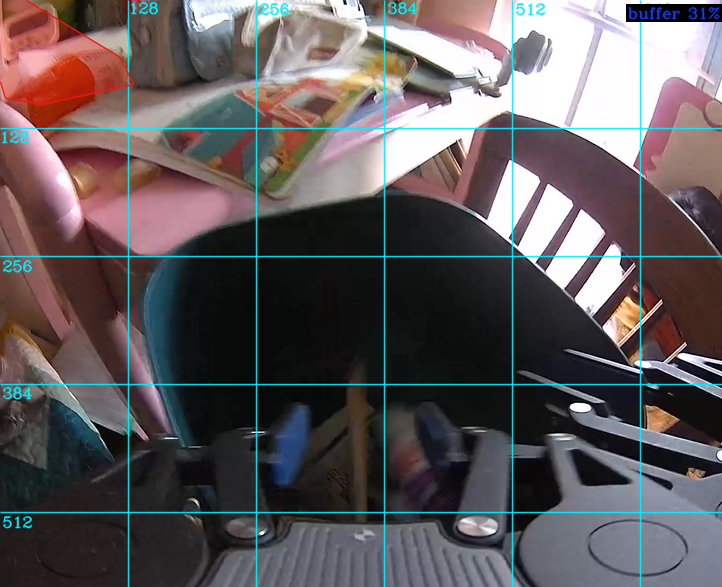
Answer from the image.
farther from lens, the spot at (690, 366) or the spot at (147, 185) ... The spot at (147, 185).
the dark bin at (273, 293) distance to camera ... 25 cm.
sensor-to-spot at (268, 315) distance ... 26 cm.
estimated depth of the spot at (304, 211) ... 23 cm.
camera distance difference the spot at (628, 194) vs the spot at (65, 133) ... 8 cm.
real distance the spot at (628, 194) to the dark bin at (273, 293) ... 36 cm.
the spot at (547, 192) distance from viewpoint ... 43 cm.
